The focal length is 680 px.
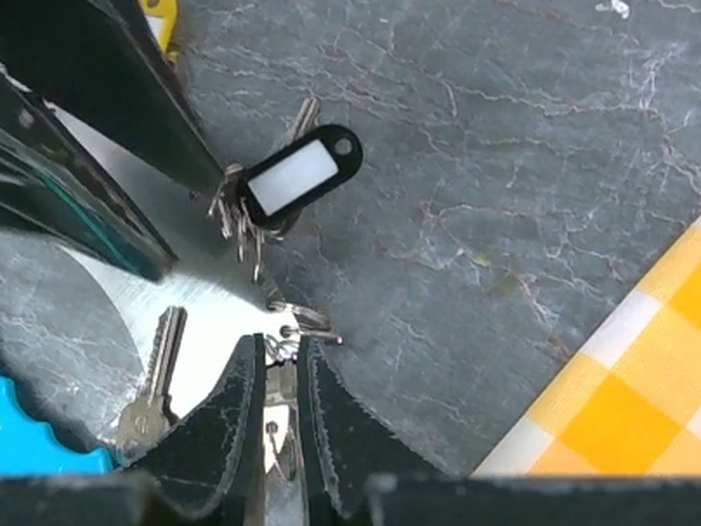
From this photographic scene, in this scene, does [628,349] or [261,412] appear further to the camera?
[628,349]

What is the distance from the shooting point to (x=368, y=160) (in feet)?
0.78

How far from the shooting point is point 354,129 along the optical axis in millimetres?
241

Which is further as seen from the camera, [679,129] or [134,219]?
[679,129]

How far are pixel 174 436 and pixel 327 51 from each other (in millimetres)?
187

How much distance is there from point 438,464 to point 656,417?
0.216 ft

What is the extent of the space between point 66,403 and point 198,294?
0.236 ft

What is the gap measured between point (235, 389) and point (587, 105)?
17.5 centimetres

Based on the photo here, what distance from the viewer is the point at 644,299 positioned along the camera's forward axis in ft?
0.70

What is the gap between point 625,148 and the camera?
0.23 meters

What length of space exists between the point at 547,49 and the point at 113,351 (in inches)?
7.28

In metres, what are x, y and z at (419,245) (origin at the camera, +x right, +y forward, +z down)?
(0.023, 0.231, -0.006)

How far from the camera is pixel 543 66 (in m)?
0.24

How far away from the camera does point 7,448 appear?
0.726ft

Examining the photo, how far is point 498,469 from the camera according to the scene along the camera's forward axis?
210 mm

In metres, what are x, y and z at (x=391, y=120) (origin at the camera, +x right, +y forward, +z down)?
(0.014, 0.241, -0.050)

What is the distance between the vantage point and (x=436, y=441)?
21.9cm

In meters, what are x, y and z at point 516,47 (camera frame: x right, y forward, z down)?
(0.057, 0.241, -0.075)

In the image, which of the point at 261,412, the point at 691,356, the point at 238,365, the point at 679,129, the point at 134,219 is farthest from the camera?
the point at 679,129

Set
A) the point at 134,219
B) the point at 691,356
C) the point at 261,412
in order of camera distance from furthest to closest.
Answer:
the point at 691,356 → the point at 134,219 → the point at 261,412

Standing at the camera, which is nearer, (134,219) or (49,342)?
(134,219)

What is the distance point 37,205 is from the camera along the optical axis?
5.77 inches

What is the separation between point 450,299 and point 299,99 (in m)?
0.09
